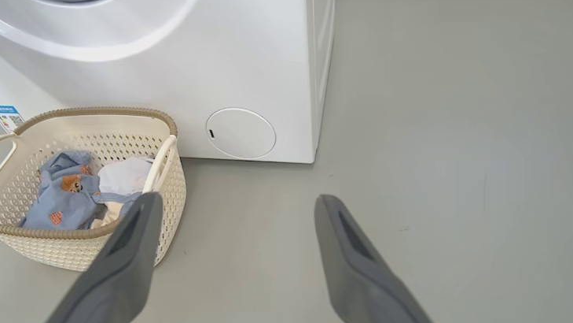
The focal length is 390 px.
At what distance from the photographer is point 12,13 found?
483 millimetres

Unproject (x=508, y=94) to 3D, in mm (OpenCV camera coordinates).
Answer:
(355, -108, 687)

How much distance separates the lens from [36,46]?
508 mm

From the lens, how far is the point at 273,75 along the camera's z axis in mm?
487

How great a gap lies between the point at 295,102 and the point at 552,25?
60.1 centimetres

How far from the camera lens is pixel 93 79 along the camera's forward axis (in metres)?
0.534

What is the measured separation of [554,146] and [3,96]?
0.849m

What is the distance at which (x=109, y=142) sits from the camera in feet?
1.967

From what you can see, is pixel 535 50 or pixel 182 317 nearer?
pixel 182 317

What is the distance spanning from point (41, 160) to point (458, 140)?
64.9 centimetres

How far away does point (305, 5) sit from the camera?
41.6cm

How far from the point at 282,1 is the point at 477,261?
1.225 ft

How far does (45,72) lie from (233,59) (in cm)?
30.2

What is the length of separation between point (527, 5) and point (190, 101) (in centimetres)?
74.0

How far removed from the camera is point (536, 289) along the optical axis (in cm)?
47.5

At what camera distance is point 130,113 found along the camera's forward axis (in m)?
0.557

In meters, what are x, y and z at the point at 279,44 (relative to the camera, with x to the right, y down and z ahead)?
(-0.008, -0.134, 0.451)

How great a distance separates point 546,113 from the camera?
0.651 metres

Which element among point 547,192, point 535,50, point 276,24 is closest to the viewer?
point 276,24

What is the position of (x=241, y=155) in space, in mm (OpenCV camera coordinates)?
(-70, -9, 607)

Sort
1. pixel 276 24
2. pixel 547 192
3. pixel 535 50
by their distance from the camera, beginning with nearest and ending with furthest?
pixel 276 24, pixel 547 192, pixel 535 50

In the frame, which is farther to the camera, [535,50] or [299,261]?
[535,50]

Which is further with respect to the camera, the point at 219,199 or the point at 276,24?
the point at 219,199
